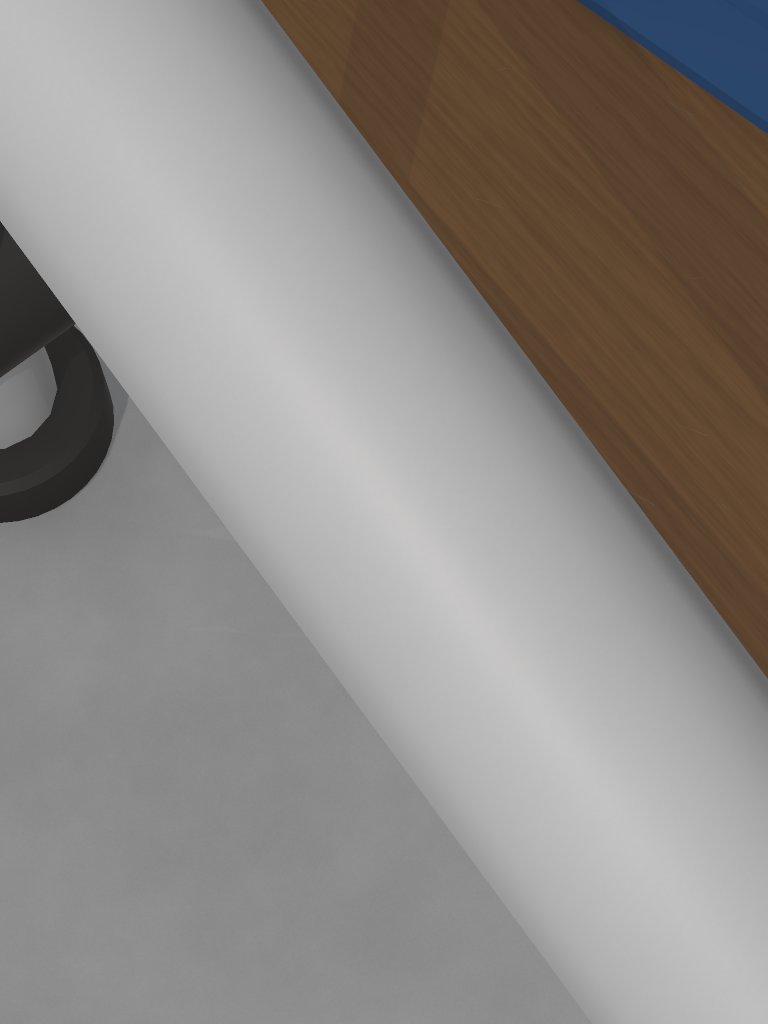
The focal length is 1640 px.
If you stretched a string from pixel 237,18 straight to pixel 385,23, how long would it be?
Answer:
163.6 cm.
Estimate how far from the lens pixel 239,475 is.
Answer:
24.6 cm.
I'd like the distance from the camera to pixel 83,214.
Answer:
24.4 cm.
What depth would a depth sensor at the camera report for pixel 69,431?
Answer:
69.3 cm.
Is pixel 385,23 at a shallower depth than pixel 76,314?
Answer:
No.
Distance from pixel 239,475 to pixel 83,214?
Answer:
4.5 cm.
I want to know how far pixel 757,209 is from the camera.
Answer:
171.7 cm.
